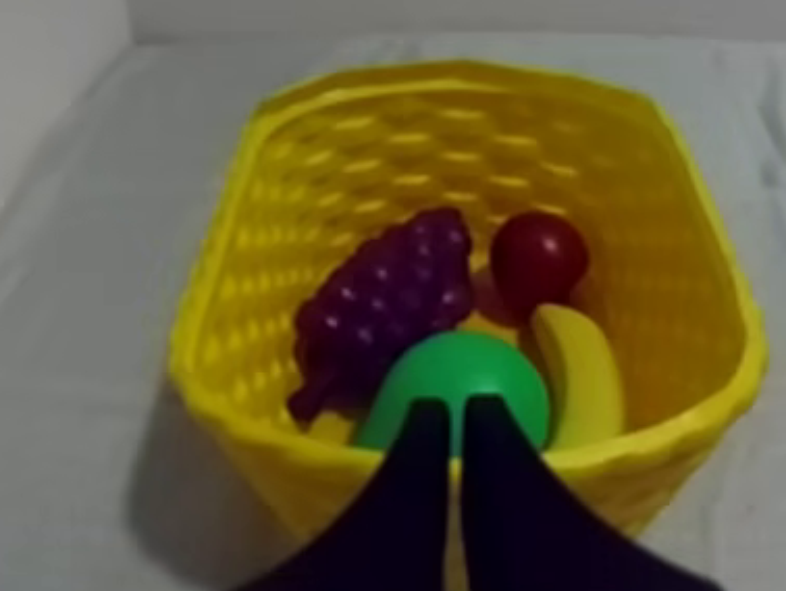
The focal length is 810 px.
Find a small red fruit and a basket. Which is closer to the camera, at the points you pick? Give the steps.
Small red fruit: pixel (539, 257), depth ~ 38.5 cm
Basket: pixel (676, 456), depth ~ 21.8 cm
Depths: 21.8 < 38.5
Closer: basket
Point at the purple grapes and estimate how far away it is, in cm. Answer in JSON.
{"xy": [389, 302], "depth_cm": 34.8}
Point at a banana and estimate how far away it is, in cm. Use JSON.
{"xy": [581, 379], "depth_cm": 32.7}
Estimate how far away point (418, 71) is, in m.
0.392
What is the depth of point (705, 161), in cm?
51.0
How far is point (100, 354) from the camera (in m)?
0.404
